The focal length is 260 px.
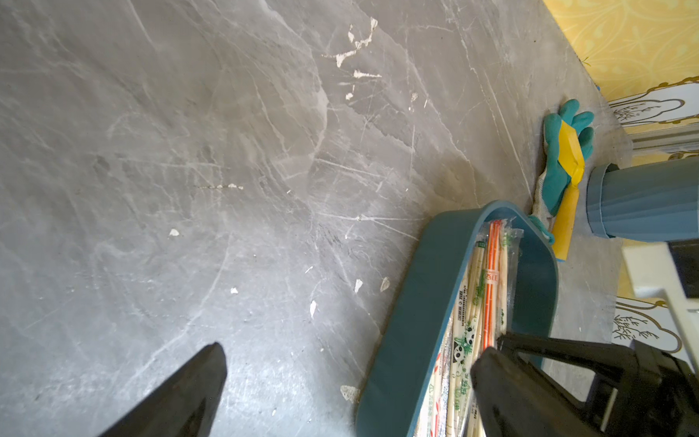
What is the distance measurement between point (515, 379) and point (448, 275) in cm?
13.2

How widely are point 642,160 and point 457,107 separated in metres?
0.683

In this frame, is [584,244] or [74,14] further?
[584,244]

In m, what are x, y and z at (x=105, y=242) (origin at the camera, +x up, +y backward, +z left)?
(-0.012, -0.135, 0.129)

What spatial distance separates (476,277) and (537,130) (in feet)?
0.864

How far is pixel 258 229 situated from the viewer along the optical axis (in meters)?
0.176

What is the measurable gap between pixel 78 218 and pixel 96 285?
33mm

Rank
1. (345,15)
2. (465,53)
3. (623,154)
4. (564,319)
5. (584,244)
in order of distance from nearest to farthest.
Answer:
(345,15) → (465,53) → (564,319) → (584,244) → (623,154)

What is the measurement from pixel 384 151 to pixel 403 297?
0.123m

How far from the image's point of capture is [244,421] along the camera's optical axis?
0.176 m

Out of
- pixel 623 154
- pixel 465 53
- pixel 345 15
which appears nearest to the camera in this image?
pixel 345 15

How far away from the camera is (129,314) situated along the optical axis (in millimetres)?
141

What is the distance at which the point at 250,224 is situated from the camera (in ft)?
0.569

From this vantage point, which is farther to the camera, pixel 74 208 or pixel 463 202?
pixel 463 202

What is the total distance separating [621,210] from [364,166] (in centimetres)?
49.4

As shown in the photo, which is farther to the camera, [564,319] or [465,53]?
[564,319]

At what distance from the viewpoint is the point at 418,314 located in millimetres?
213

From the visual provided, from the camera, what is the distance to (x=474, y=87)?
11.86 inches

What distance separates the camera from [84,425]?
5.25 inches

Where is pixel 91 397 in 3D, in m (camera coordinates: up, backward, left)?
(-0.088, -0.135, 0.135)

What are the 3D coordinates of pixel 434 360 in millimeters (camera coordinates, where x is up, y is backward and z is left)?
(-92, -185, -59)

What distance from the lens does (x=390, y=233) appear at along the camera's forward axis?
23.9 centimetres

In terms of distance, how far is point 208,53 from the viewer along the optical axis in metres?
0.156
